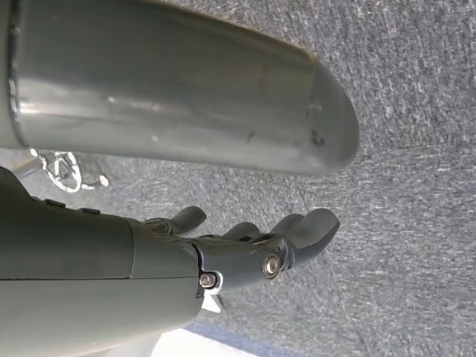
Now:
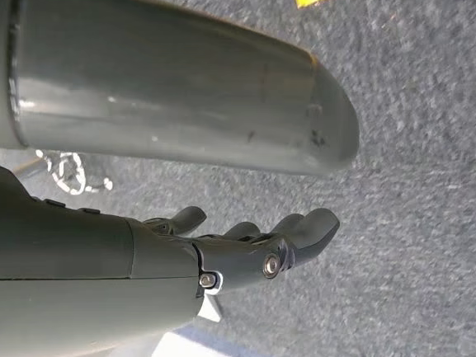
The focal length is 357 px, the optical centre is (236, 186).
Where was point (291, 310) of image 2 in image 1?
[290, 298]
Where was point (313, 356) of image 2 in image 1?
[313, 342]
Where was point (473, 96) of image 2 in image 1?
[458, 80]
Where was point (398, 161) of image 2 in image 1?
[388, 146]
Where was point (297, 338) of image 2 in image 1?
[296, 325]
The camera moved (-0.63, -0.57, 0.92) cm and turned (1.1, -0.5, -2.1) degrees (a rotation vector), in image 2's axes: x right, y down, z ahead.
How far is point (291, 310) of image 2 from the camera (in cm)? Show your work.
Same point in image 1: (290, 298)
Lens distortion: small
Corrected for the turn = (290, 298) rotated by (-1.1, 0.5, 2.1) degrees = (289, 308)
Shift in x = 289 - 291 = -2 px, too small to triangulate
Estimated depth ≈ 119.0 cm
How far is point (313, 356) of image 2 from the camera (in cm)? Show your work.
Same point in image 1: (313, 342)
Lens distortion: small
Corrected for the turn = (313, 342) rotated by (-1.1, 0.5, 2.1) degrees = (311, 353)
Shift in y = 353 - 356 = -3 px, too small to triangulate
Estimated depth ≈ 125.5 cm
